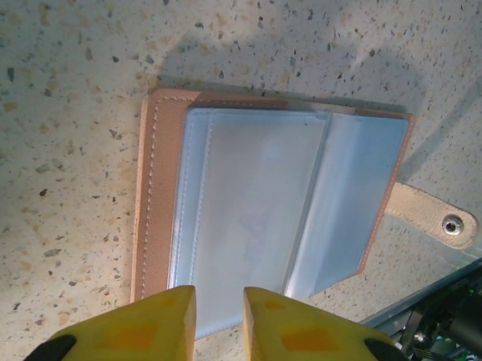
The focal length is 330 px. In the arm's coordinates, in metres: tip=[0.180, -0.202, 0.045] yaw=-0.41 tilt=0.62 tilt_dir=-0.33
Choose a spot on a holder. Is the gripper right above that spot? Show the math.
Holder: at (240, 226)
Going straight down, the gripper lands at: (171, 253)
Gap right in the picture ~ 0.027 m
Gap up in the picture ~ 0.002 m
Picture right, in the arm's axes = (cos(yaw), sin(yaw)) = (cos(-0.41), sin(-0.41)) = (0.917, -0.399)
Picture up, in the arm's axes = (-sin(yaw), cos(yaw)) = (0.399, 0.917)
Move = gap right * picture right + gap up * picture up = 0.027 * (0.917, -0.399) + 0.002 * (0.399, 0.917) = (0.026, -0.009) m
Target = tip + move = (0.180, -0.202) + (0.026, -0.009) = (0.206, -0.211) m
Length of the move = sqrt(0.026**2 + (-0.009)**2) = 0.028 m
Lined up (within 0.02 m)? 0.028 >= 0.02, so no
